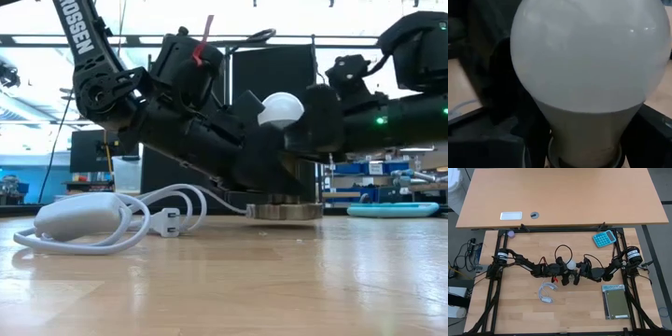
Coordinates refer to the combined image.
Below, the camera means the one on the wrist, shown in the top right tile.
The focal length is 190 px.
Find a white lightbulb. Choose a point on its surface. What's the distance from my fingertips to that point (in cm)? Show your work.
Where the fingertips would meet: pixel (583, 100), depth ~ 10.9 cm
White lightbulb: pixel (589, 44), depth ~ 5.8 cm
Forward = object depth - fingertip depth = 5.8 - 10.9 = -5.1 cm
Right of the fingertips ~ -0.3 cm
Down from the fingertips ~ -2.6 cm
Total distance = sqrt(forward**2 + right**2 + down**2) = sqrt((-5.1)**2 + (-0.3)**2 + (-2.6)**2) = 5.7 cm
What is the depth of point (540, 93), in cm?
6.5
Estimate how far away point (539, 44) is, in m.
0.062
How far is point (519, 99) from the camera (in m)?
0.133
